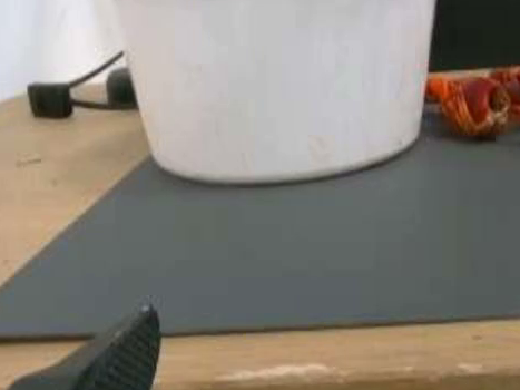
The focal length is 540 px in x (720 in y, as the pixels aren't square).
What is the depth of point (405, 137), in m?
0.341
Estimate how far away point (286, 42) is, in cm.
27.3
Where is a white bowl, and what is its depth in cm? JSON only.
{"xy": [273, 61], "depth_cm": 27.7}
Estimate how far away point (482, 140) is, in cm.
35.3
